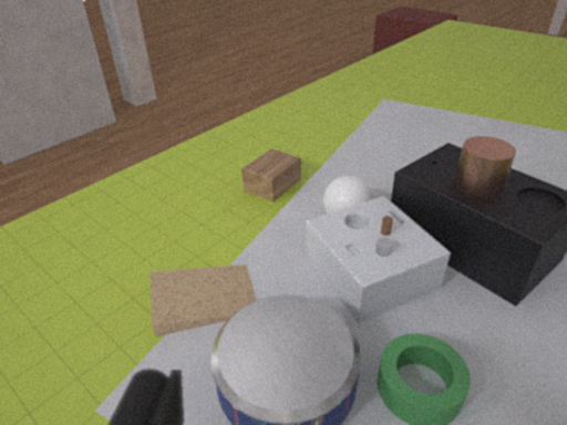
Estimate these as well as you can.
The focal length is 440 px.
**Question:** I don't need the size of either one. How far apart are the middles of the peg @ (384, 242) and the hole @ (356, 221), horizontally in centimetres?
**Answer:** 3.7 cm.

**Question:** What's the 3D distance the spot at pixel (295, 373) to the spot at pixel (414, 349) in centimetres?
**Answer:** 8.1 cm.

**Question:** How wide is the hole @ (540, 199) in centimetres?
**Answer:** 3.1 cm.

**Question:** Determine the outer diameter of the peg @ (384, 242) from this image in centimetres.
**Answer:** 1.1 cm.

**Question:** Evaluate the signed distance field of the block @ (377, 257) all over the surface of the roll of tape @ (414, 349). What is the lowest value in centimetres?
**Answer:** 3.1 cm.

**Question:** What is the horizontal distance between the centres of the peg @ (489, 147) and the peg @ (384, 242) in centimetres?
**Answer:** 9.3 cm.

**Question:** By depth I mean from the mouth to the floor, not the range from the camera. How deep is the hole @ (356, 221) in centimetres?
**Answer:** 0.9 cm.

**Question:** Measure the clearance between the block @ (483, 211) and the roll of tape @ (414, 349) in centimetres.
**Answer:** 7.8 cm.

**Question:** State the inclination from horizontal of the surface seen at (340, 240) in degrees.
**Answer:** 1 deg.

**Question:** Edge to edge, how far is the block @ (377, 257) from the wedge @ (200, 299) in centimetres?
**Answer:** 4.9 cm.

